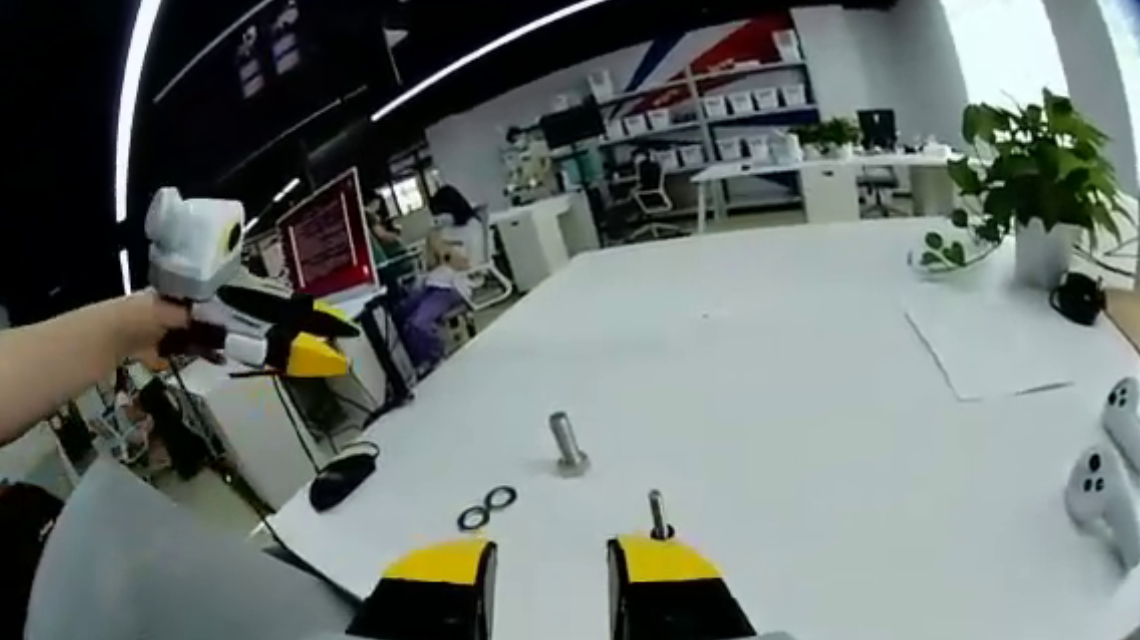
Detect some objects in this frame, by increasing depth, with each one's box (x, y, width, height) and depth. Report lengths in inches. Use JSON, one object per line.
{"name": "metal bolt", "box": [548, 411, 42, 66], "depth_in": 16.5}
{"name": "black computer mouse", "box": [309, 441, 70, 71], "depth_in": 20.0}
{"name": "white storage box", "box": [773, 30, 30, 32], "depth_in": 127.7}
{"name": "white storage box", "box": [753, 88, 28, 22], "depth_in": 146.7}
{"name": "office chair", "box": [626, 156, 60, 87], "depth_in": 165.0}
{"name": "white storage box", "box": [717, 136, 26, 25], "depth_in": 167.4}
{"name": "white storage box", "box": [588, 70, 26, 32], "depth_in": 183.8}

